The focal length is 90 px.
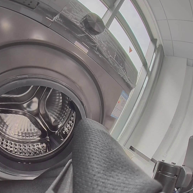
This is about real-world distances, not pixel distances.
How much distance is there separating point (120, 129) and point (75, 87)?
197.5cm

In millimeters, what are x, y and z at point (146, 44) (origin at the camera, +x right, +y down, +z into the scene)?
(1221, -1277, 2014)

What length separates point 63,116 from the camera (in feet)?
1.820

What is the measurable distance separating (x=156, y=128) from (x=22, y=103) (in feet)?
7.662

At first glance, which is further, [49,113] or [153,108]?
[153,108]

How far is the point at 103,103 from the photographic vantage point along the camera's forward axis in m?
0.315

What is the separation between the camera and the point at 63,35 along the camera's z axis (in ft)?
0.587

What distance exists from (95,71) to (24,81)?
18.1cm

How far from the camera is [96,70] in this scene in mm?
262

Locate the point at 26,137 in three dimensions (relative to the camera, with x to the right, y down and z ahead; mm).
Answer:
(-400, 228, 402)

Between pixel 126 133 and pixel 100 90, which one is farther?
pixel 126 133

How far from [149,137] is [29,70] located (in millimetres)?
2333

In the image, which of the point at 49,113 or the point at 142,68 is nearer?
the point at 49,113

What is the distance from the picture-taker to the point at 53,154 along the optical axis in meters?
0.295

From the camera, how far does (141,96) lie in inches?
84.25

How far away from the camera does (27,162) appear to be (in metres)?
0.217

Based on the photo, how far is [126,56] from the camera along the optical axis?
334 mm
